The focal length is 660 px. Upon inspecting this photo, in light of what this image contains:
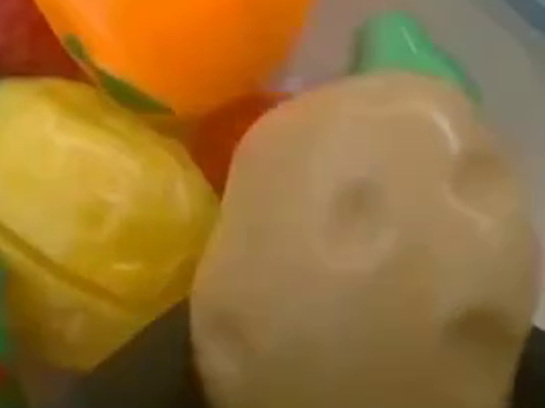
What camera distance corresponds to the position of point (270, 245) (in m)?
0.080

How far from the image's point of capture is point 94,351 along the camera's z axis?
11.4 cm

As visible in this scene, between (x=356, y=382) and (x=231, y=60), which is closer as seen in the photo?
(x=356, y=382)

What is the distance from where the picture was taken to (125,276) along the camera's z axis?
0.370ft

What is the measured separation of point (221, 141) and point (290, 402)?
6.5cm

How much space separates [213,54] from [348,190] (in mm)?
50

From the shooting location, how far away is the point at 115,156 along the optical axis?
113 millimetres

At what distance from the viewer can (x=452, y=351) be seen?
77 mm

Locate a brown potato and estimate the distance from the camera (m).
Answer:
(362, 280), 0.076 m

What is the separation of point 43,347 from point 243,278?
5.1 cm

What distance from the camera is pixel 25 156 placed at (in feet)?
0.362

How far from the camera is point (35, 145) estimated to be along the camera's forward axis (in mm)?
112

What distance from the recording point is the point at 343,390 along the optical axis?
7.7 centimetres

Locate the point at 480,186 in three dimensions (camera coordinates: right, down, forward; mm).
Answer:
(25, -2, 80)

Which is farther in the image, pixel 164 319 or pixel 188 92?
pixel 188 92

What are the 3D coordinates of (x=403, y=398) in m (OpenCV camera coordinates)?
(0.015, 0.023, 0.078)
